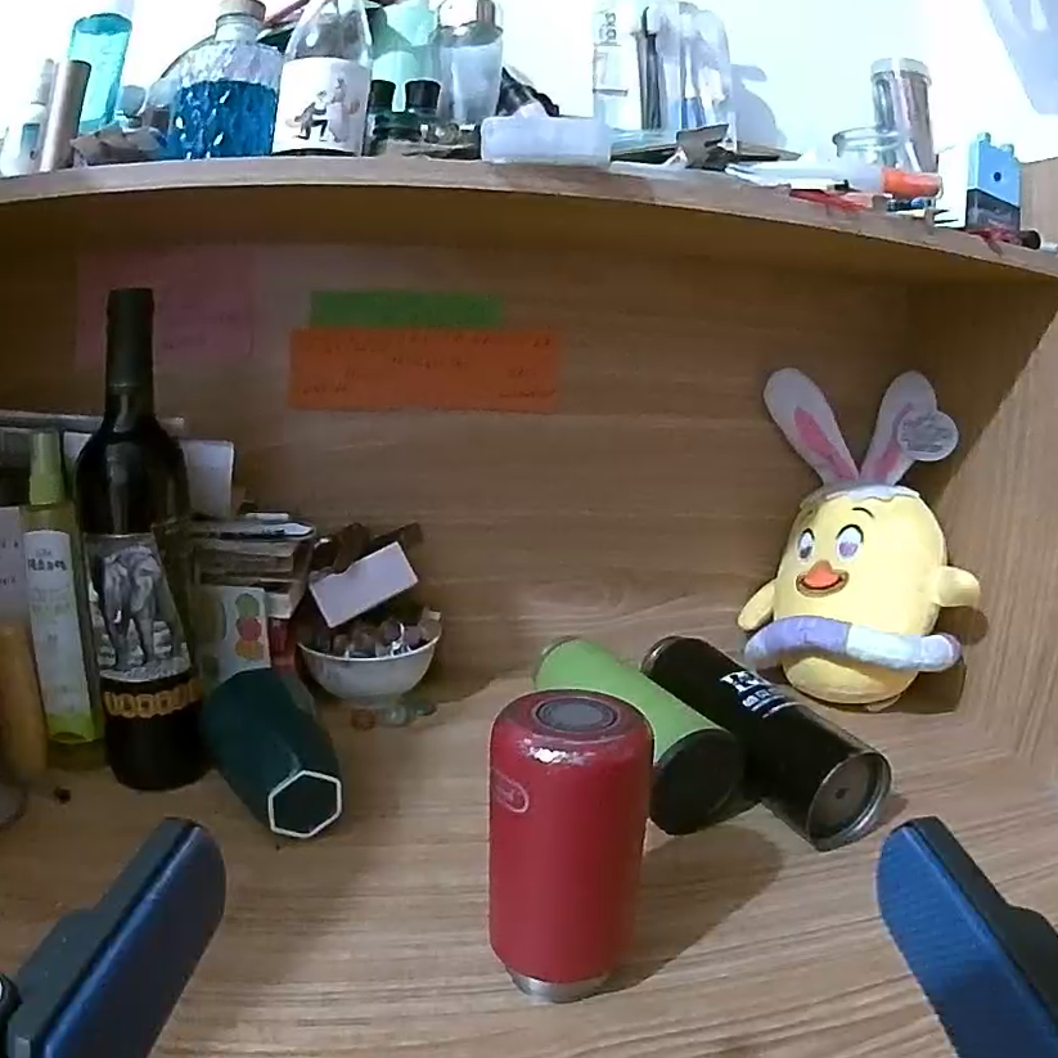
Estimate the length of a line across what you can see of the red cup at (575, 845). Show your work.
Real size ~ 5.7 cm
Endpoints: (490, 845), (643, 845)
Apparent size = 643 - 490 = 153 px
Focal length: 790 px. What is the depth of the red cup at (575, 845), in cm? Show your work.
Distance from the camera = focal length * real size / apparent size = 790 * 5.7 / 153 = 29.4 cm
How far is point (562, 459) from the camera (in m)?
0.634
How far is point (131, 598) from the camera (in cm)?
39.9
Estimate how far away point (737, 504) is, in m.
0.678
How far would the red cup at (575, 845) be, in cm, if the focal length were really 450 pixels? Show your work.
Distance from the camera = focal length * real size / apparent size = 450 * 5.7 / 153 = 16.8 cm
